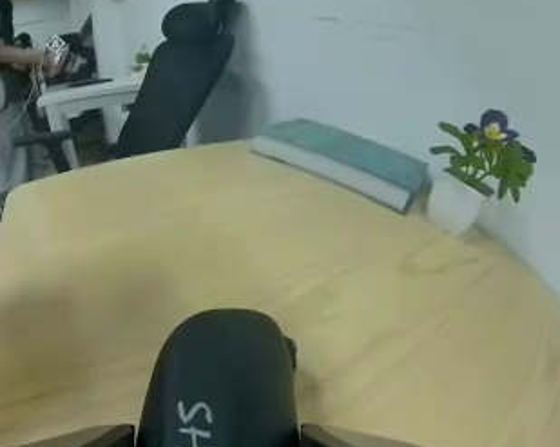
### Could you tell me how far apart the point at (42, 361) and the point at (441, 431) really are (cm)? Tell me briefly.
The distance separating the point at (42, 361) and the point at (441, 431) is roughly 26.4 cm.

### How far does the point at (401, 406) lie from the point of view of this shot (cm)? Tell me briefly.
The estimated depth of the point at (401, 406) from the camera is 14.8 cm.

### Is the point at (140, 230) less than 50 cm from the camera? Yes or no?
yes

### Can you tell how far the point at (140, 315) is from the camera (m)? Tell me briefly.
The camera sees the point at (140, 315) at a depth of 0.162 m.

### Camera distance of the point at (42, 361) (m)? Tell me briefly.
The point at (42, 361) sits 0.114 m from the camera.

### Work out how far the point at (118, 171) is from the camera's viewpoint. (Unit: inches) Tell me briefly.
Looking through the camera, the point at (118, 171) is about 13.2 in away.

